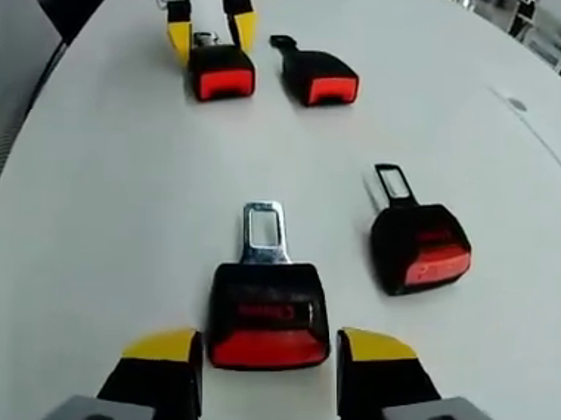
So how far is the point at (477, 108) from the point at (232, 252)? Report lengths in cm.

About 36.3 cm

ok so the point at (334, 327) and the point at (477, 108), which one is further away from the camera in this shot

The point at (477, 108)

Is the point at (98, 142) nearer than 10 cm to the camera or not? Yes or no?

No

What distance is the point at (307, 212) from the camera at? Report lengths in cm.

About 19.2 cm

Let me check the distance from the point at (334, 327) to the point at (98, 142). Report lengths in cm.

About 21.1 cm

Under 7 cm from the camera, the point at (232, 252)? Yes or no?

No

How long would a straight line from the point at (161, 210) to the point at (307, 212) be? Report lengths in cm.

About 8.9 cm

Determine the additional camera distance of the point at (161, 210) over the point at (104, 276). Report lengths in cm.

About 3.2 cm

